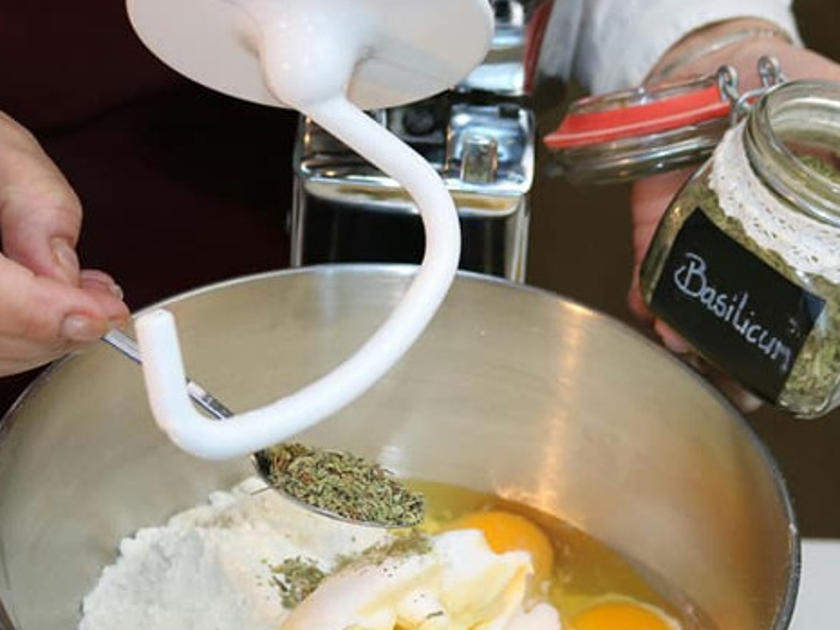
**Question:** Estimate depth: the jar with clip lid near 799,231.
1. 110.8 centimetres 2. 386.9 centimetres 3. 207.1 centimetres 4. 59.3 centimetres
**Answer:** 4. 59.3 centimetres

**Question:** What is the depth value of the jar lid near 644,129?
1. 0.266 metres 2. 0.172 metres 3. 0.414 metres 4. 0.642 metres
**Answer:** 4. 0.642 metres

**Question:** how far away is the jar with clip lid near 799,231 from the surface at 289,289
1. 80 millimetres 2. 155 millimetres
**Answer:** 2. 155 millimetres

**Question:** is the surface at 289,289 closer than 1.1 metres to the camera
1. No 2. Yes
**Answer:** 2. Yes

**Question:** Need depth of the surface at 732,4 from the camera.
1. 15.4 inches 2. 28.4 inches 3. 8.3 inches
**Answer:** 2. 28.4 inches

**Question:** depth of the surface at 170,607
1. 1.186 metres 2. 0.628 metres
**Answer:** 2. 0.628 metres

